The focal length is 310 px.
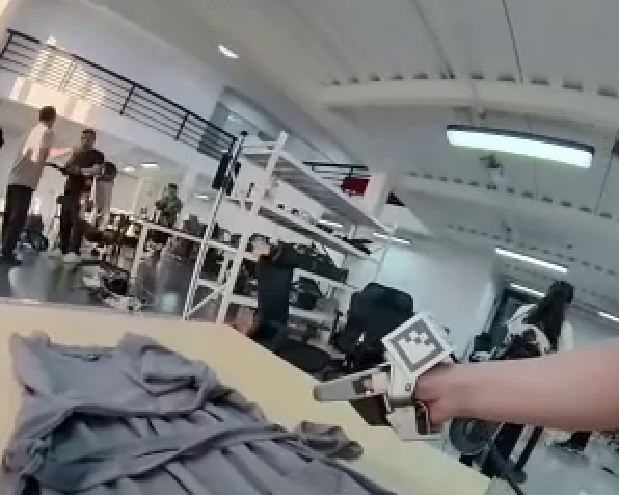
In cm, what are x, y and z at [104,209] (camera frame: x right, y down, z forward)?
(-220.5, -51.4, 334.0)

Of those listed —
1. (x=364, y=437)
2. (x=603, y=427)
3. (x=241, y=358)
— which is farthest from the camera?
(x=241, y=358)

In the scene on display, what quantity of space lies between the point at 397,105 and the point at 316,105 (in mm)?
899

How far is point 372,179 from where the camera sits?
435.6 cm

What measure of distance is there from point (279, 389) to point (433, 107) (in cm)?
291.2

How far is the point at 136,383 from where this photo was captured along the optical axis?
1.559ft

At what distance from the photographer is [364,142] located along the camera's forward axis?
389.0 cm

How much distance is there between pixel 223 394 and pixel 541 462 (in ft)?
11.441

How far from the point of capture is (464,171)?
145.94 inches

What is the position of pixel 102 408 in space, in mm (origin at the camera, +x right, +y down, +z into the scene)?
(-292, 194, 363)

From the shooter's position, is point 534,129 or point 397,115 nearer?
point 534,129

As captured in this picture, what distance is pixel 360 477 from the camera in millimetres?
356

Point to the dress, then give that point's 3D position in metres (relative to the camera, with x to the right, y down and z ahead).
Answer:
(129, 429), at (-0.258, 0.226, 0.363)

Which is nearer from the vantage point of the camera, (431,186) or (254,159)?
(254,159)

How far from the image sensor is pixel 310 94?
10.654ft

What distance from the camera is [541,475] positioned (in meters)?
1.810

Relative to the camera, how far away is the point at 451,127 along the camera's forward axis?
244.8 centimetres

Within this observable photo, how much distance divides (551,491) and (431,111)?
11.853 ft
